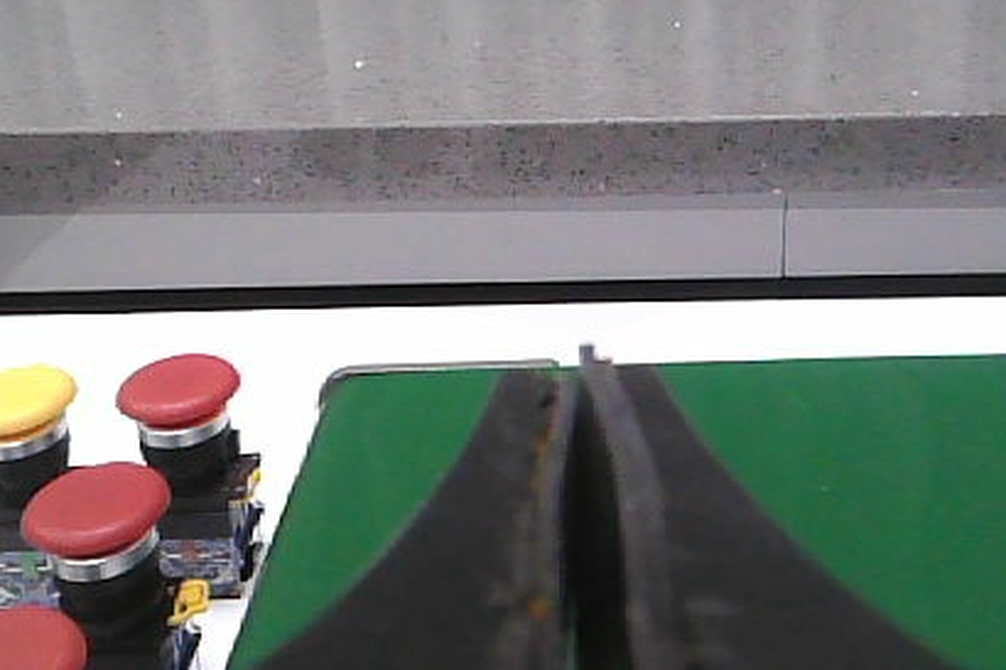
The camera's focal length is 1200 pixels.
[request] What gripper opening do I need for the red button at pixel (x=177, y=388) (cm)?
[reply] Probably around 3.6cm.
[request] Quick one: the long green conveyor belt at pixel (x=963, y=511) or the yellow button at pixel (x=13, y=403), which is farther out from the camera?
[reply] It would be the yellow button.
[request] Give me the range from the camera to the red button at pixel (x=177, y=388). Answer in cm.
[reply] Roughly 39.0cm from the viewpoint.
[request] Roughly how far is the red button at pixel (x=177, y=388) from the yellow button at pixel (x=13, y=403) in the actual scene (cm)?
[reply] They're about 5.1cm apart.
